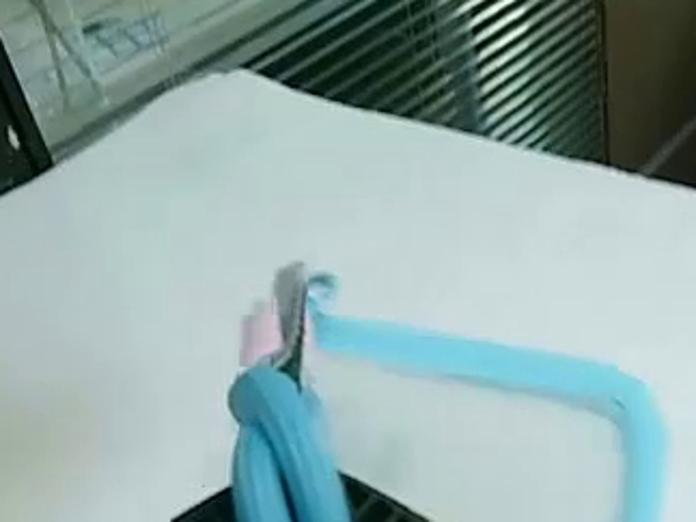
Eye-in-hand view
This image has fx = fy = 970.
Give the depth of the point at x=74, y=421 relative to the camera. 0.520 m
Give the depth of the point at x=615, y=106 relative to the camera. 1.301 m
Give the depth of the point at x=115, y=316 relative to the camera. 0.596 m
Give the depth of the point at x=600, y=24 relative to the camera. 1.246 m
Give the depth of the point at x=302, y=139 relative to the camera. 0.739 m
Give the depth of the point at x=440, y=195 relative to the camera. 0.639 m
